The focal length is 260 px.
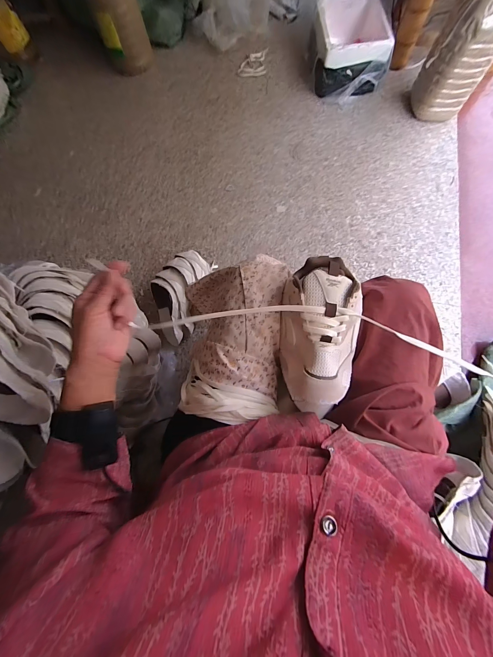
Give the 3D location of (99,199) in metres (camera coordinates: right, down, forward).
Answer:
(-0.571, -0.501, 1.005)

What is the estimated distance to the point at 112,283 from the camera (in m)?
0.32

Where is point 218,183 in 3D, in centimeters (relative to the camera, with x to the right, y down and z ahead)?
(-10.9, -56.6, 101.2)

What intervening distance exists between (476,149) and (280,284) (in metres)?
1.28

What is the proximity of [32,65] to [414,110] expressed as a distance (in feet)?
5.74

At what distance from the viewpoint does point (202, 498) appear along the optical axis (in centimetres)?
21.2

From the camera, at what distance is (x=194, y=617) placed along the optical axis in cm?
14.9

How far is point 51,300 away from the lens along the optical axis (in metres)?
0.56

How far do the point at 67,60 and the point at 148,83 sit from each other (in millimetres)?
487

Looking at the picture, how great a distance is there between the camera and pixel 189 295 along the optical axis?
0.53 m

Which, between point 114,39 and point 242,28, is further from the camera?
point 242,28

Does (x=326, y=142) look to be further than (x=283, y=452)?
Yes

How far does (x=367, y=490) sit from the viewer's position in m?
0.26

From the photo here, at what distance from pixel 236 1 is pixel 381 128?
3.054 feet

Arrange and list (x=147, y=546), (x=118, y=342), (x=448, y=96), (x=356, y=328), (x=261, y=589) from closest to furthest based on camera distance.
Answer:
(x=261, y=589)
(x=147, y=546)
(x=118, y=342)
(x=356, y=328)
(x=448, y=96)

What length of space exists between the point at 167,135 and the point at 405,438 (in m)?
1.34

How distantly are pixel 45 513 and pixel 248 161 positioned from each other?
1.17 meters

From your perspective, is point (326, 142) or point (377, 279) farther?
point (326, 142)

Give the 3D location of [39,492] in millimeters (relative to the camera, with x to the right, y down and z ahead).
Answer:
(-223, 176, 280)

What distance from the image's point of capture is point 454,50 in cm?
86.1

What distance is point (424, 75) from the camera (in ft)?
3.16

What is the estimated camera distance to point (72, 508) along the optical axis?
278 millimetres

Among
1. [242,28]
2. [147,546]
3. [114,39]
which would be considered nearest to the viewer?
[147,546]
